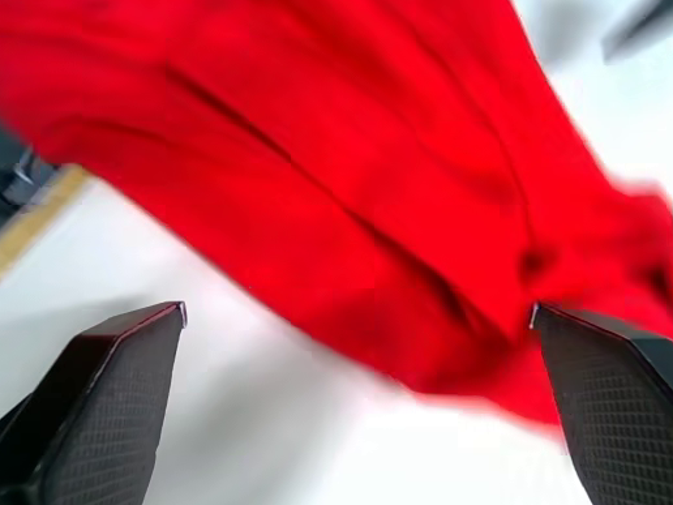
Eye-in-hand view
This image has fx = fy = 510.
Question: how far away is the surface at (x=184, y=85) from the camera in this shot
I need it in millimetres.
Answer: roughly 120 mm

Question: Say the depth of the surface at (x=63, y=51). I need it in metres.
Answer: roughly 0.108 m

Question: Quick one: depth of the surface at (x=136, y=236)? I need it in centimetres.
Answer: roughly 11.3 cm

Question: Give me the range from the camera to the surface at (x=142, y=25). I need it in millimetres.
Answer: roughly 113 mm

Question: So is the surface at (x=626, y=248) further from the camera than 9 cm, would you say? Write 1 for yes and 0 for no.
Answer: 1

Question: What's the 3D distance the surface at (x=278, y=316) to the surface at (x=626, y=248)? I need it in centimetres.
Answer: roughly 15.3 cm

